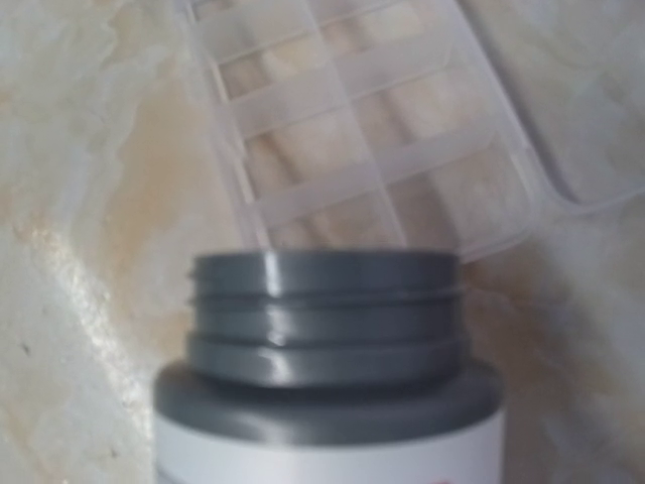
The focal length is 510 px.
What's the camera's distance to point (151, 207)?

Around 5.3 in.

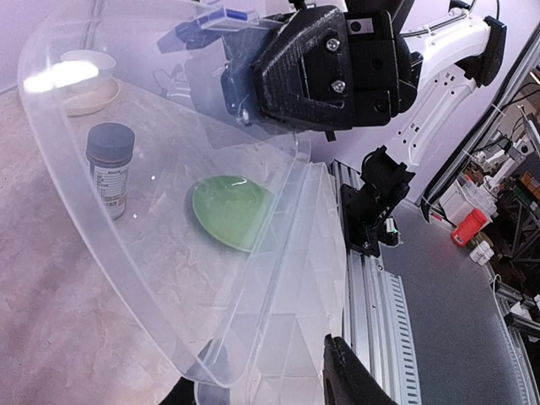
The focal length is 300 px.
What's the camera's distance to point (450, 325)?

Around 17.5 in.

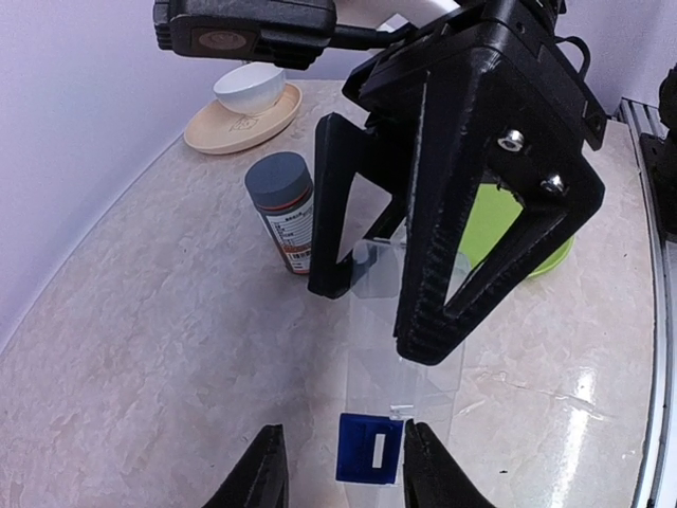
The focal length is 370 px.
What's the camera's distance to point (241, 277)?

Around 14.5 in.

